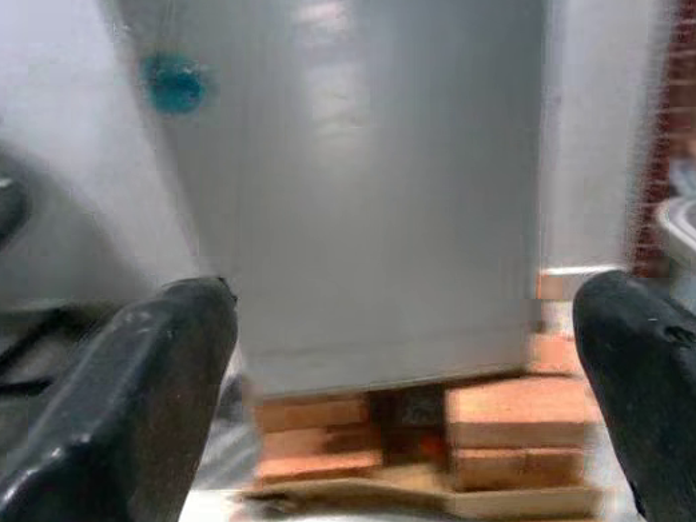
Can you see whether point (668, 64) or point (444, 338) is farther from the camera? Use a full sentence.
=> Of point (668, 64) and point (444, 338), the more remote from the camera is point (668, 64).
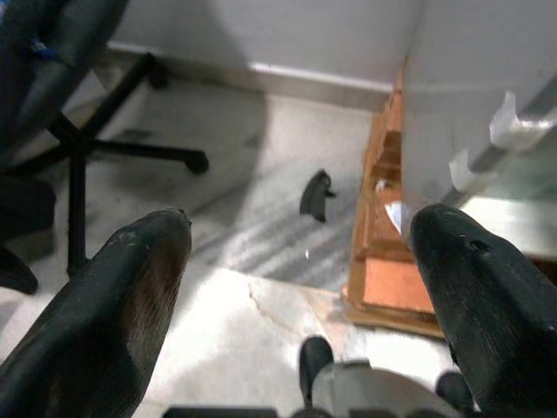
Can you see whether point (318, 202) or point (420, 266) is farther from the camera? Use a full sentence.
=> Of point (318, 202) and point (420, 266), the more remote from the camera is point (318, 202).
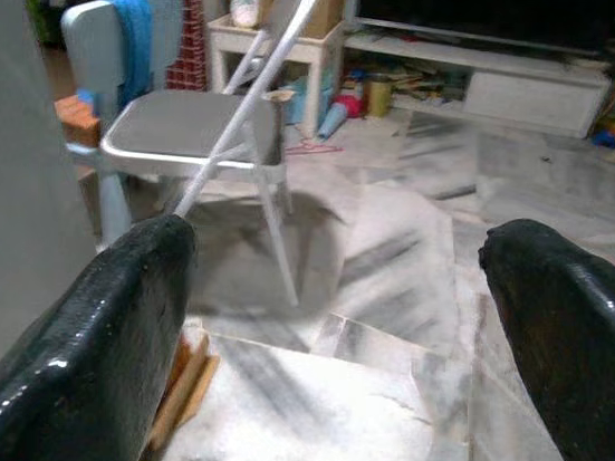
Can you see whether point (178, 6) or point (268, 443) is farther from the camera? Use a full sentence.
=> Of point (178, 6) and point (268, 443), the more remote from the camera is point (178, 6).
